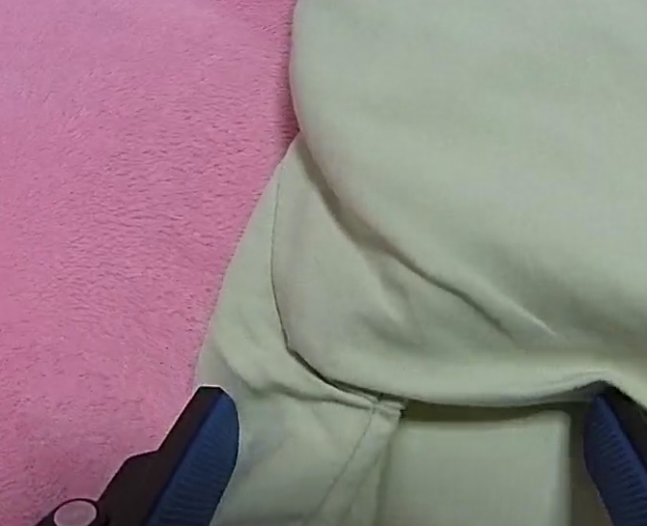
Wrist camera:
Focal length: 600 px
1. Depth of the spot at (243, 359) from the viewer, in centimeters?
It's roughly 12.0 cm from the lens.
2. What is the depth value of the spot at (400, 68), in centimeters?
Around 12.6 cm.
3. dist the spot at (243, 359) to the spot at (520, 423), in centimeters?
Somewhere around 5.7 cm.
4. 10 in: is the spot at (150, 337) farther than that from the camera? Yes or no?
no
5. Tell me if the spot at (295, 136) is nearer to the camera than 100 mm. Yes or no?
no
